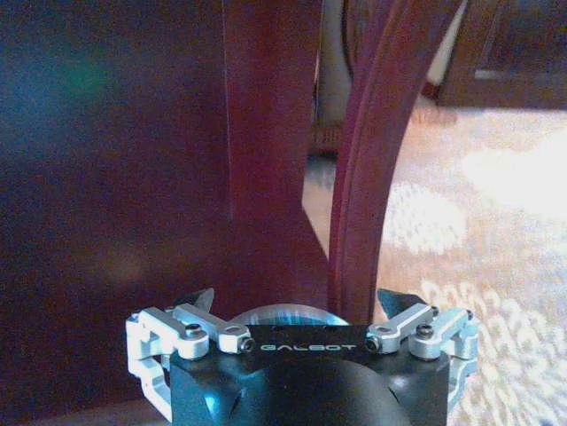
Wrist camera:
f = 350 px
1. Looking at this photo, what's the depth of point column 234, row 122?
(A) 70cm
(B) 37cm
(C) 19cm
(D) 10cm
(A) 70cm
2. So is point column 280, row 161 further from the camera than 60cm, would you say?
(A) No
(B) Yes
(B) Yes
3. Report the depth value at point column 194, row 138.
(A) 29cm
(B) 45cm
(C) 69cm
(C) 69cm
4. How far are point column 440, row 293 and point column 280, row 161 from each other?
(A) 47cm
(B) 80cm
(A) 47cm
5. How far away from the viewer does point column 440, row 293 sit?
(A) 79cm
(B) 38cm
(A) 79cm
